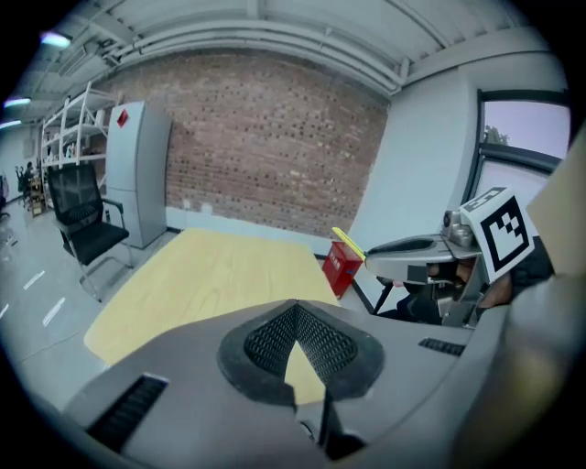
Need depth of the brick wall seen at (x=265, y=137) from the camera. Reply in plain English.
Along the camera's viewing axis, the brick wall seen at (x=265, y=137) is 51.4 in out.
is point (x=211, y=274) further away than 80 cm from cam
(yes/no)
No.
